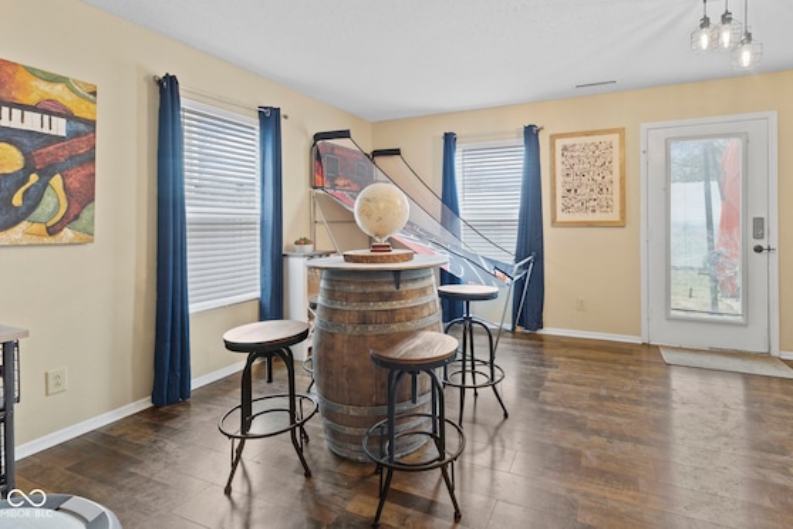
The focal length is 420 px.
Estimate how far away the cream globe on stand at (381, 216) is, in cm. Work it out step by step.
Opposite edges: (381, 182), (381, 242)
True span ≈ 30.2 cm
Span in the image = 242 - 182 = 60 px
Depth = focal length · true span / span in the image = 420 · 30.2 / 60 = 211.4 cm
